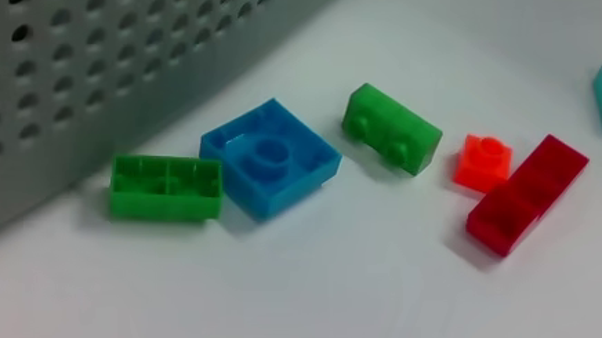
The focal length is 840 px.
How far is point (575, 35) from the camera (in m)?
0.35
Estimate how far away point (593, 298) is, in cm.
25.4
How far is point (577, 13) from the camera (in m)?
0.37
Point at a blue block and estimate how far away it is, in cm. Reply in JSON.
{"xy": [276, 160], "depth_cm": 26.4}
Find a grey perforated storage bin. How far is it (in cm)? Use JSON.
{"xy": [43, 8], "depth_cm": 19.0}
